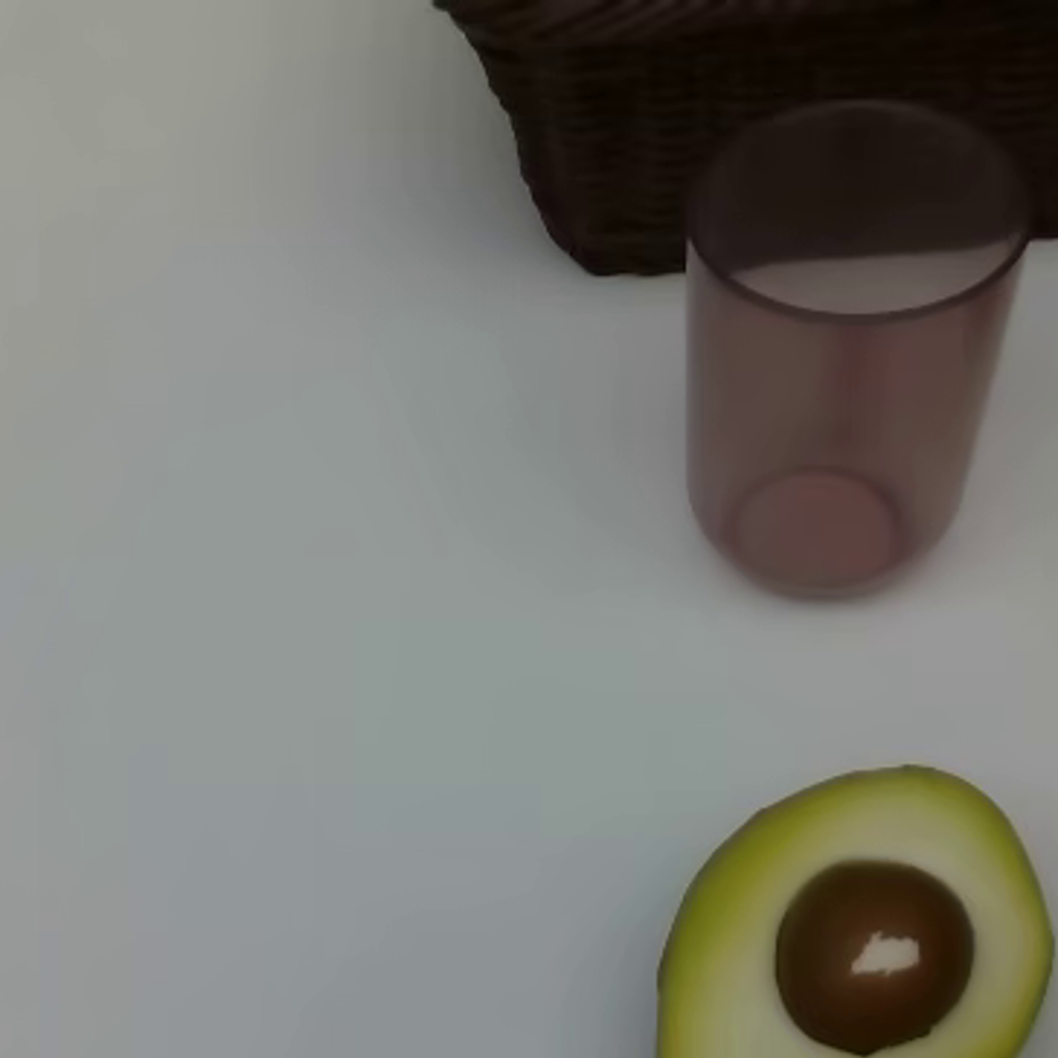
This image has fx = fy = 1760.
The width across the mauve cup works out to 5.7 cm.
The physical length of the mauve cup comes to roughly 10.1 cm.
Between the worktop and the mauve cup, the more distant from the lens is the worktop.
